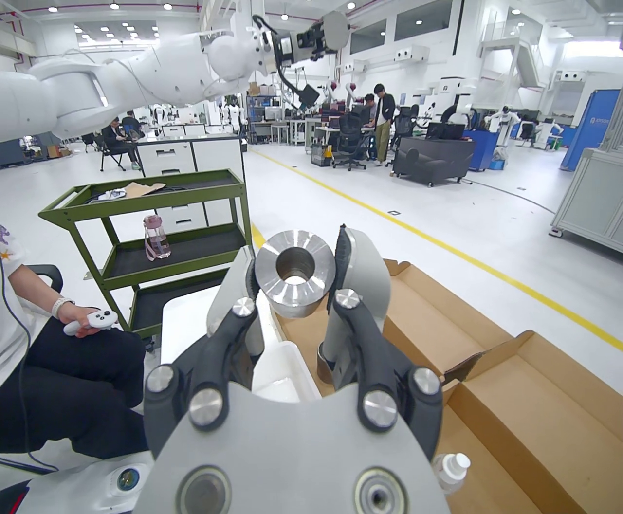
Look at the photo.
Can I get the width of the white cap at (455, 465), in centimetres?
2.5
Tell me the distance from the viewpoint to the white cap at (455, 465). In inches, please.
8.8
